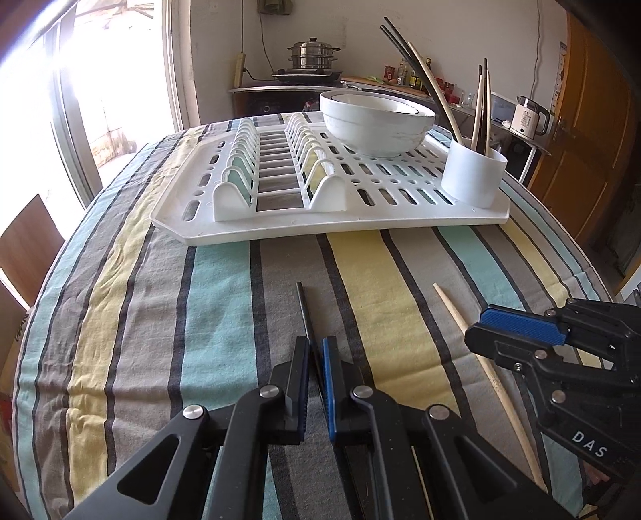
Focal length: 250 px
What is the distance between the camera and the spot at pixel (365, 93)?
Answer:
29.6cm
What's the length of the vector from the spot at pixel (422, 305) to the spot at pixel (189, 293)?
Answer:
15.5cm
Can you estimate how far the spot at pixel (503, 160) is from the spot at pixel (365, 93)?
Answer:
23.1cm
